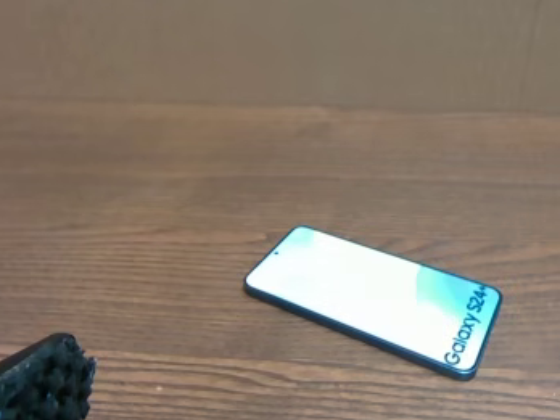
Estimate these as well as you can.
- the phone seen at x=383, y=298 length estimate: 159 mm
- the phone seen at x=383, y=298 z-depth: 337 mm
